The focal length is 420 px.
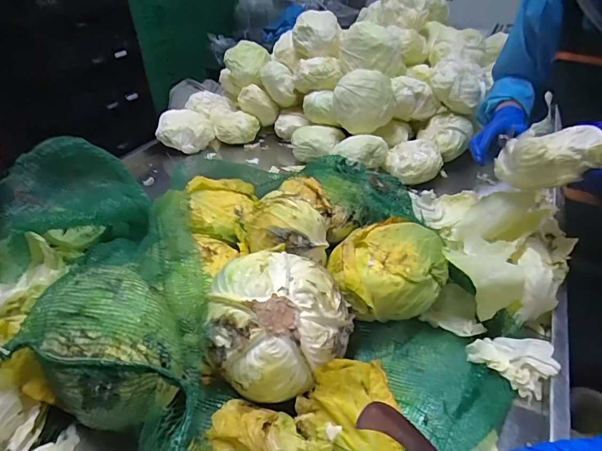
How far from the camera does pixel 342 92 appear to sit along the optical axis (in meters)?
1.115

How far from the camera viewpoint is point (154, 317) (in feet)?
1.602

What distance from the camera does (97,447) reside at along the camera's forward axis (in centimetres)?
54.4

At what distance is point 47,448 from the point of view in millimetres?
513

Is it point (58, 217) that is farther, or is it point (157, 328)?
point (58, 217)

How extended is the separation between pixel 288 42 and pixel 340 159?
0.642 m

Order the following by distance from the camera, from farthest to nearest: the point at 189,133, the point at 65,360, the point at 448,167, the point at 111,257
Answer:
1. the point at 189,133
2. the point at 448,167
3. the point at 111,257
4. the point at 65,360

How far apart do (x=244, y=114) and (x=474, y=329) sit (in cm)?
103.6

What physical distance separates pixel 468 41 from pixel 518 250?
0.768m

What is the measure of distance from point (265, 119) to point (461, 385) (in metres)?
1.075

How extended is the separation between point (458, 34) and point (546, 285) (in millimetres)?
882

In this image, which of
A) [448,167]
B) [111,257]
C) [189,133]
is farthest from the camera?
[189,133]

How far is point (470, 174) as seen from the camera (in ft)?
3.670

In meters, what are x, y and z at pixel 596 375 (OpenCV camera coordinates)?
(0.802, 0.406, 1.139)

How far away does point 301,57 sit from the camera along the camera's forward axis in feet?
4.376

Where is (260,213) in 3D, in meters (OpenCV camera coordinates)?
(-0.068, -0.020, 0.699)

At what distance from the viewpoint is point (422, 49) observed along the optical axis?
4.198 ft

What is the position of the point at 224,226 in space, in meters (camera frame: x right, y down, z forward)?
(-0.142, 0.002, 0.783)

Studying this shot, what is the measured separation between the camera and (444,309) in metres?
0.684

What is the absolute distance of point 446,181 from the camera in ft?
3.626

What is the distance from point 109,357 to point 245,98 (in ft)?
3.530

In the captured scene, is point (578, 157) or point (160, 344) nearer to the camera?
point (160, 344)
